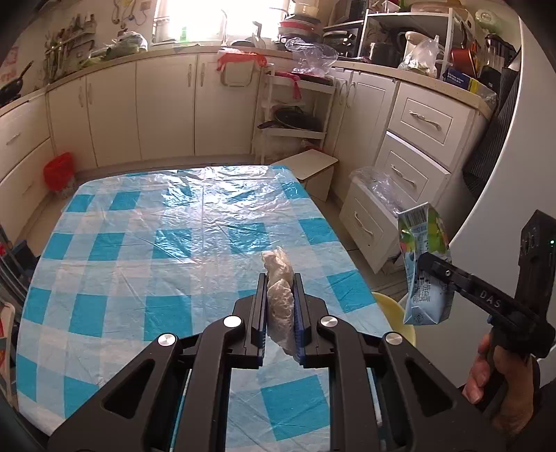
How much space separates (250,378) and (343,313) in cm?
12.6

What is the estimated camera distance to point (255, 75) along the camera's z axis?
0.992 meters

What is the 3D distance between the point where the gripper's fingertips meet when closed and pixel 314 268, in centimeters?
15.2

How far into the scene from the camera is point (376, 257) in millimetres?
720

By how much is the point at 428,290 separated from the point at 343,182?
0.943 metres

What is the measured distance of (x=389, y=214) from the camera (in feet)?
2.153

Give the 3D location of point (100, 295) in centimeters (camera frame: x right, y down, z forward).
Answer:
(-21.5, 8.5, 18.5)

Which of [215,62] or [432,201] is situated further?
[215,62]

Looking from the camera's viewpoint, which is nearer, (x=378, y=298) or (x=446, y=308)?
(x=446, y=308)

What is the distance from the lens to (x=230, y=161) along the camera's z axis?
1.313m

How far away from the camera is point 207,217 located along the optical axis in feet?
1.055

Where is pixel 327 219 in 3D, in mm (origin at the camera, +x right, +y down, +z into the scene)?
(260, -35, 1071)

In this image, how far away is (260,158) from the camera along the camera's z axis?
3.870 ft

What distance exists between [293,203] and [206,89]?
1047 mm

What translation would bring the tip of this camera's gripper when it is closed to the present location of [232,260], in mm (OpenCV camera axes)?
(-55, 9, 136)

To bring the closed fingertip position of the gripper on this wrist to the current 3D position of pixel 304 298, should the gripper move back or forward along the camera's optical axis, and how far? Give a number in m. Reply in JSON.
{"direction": "back", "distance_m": 0.036}

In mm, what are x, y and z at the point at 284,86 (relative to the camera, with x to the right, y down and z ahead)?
(44, -731, 952)

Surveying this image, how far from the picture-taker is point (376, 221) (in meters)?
0.706

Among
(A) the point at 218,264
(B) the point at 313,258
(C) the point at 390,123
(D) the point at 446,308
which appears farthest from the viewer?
(C) the point at 390,123

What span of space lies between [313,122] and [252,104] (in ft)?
1.225

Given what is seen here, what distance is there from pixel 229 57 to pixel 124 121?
73.3 cm

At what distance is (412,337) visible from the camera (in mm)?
367

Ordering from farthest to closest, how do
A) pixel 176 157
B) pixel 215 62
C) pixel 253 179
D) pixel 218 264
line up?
1. pixel 176 157
2. pixel 215 62
3. pixel 253 179
4. pixel 218 264

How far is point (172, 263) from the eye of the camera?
9.73 inches

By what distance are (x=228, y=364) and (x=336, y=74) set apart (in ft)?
4.189

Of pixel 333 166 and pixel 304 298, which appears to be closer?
pixel 304 298

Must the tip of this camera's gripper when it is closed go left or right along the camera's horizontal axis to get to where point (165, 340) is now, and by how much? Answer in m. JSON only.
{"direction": "left", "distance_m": 0.041}
